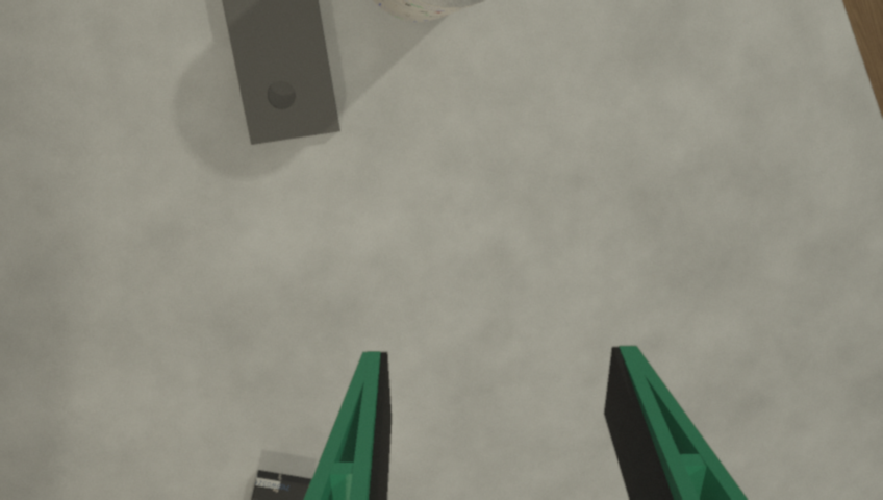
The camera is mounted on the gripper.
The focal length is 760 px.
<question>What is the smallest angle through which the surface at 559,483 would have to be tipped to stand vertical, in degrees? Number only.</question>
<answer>90</answer>
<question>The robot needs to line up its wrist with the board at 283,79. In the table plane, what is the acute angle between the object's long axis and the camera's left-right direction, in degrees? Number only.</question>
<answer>82</answer>
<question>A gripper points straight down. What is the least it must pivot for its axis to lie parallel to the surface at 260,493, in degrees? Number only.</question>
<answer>89</answer>
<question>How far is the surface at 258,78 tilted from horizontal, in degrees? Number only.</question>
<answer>0</answer>
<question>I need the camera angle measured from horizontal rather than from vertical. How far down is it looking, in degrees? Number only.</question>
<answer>74</answer>
